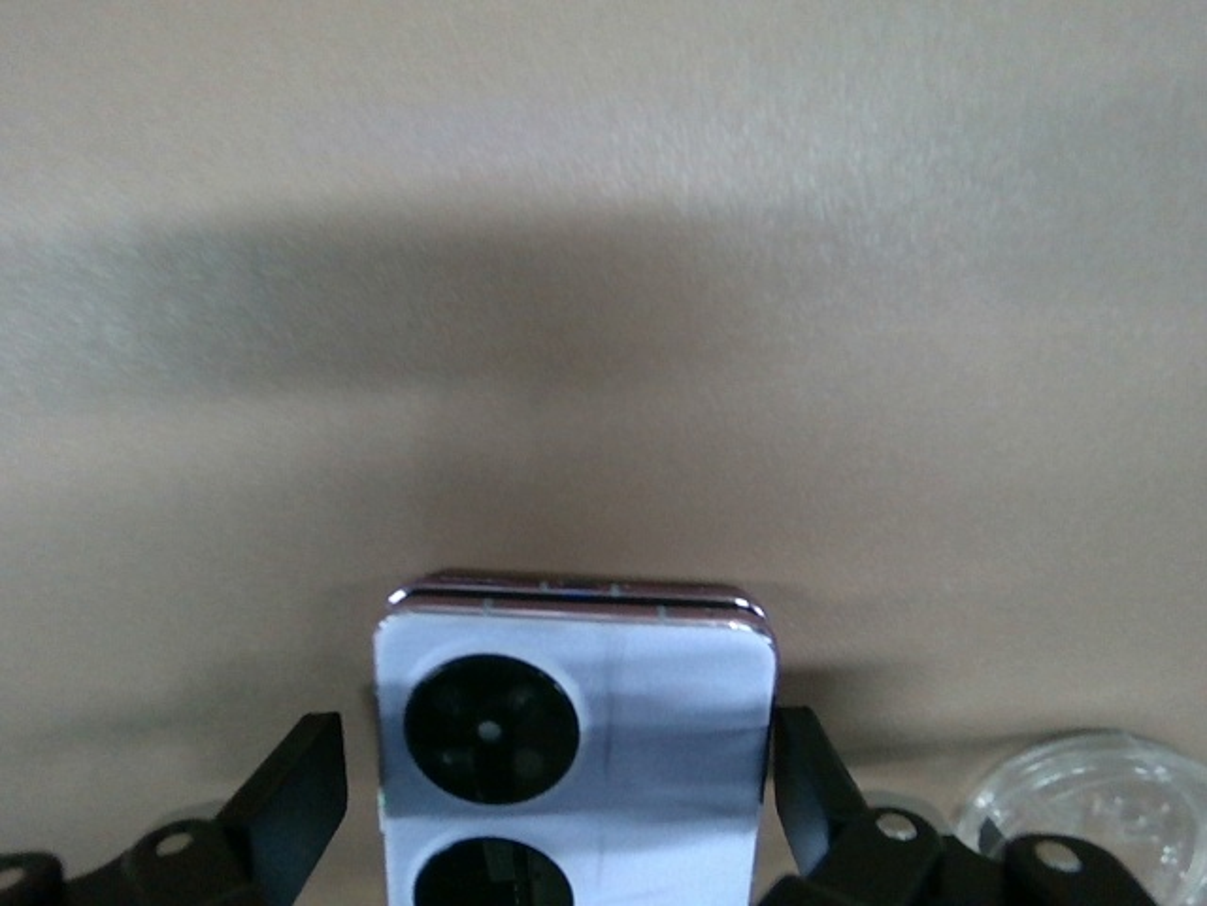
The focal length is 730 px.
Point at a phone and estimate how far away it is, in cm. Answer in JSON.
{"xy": [576, 725], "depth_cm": 13.8}
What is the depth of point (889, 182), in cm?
12.5
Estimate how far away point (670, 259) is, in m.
0.129
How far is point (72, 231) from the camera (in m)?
0.130
